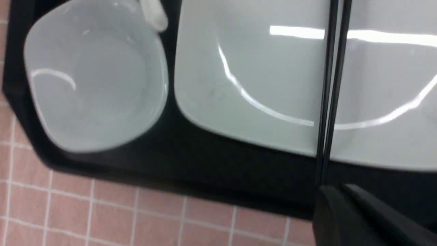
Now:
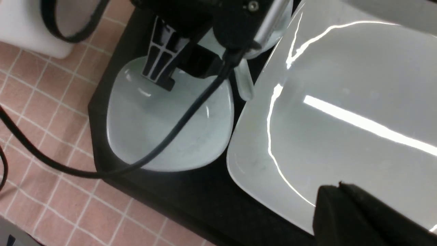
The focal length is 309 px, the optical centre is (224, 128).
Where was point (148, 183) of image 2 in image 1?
[104, 157]
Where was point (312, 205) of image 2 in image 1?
[290, 119]
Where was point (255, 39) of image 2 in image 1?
moved
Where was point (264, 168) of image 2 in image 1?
[225, 96]
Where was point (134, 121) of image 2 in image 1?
[60, 92]
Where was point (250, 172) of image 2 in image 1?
[210, 106]
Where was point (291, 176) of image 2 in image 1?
[257, 96]
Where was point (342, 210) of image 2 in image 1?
on the gripper
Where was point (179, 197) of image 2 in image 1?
[142, 161]
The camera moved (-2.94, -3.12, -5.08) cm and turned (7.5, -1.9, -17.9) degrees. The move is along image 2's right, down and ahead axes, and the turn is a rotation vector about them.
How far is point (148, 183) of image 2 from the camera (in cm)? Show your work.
Match in image 1: (104, 157)
Lens distortion: small
Without the rotation = (104, 157) rotated by (-7.5, 1.9, 17.9) degrees = (105, 160)
Parallax in x = 105 - 148 = -43 px
Pixels from centre = 105 - 224 = -119 px
Depth = (focal length × move right - pixels from centre × move ahead) / parallax = (309 × (-2.94) - (-119) × (-5.08)) / (-43) = (-908.46 - 604.52) / (-43) = -1512.98 / (-43) = 35.2 cm
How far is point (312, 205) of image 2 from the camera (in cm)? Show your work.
Match in image 1: (290, 119)
Lens distortion: small
Without the rotation = (290, 119) rotated by (-7.5, 1.9, 17.9) degrees = (295, 182)
Parallax in y = 182 - 205 = -23 px
Pixels from centre = 182 - 128 = 54 px
Depth = (focal length × move down - pixels from centre × move ahead) / parallax = (309 × (-3.12) - 54 × (-5.08)) / (-23) = (-964.08 - (-274.32)) / (-23) = -689.76 / (-23) = 30.0 cm
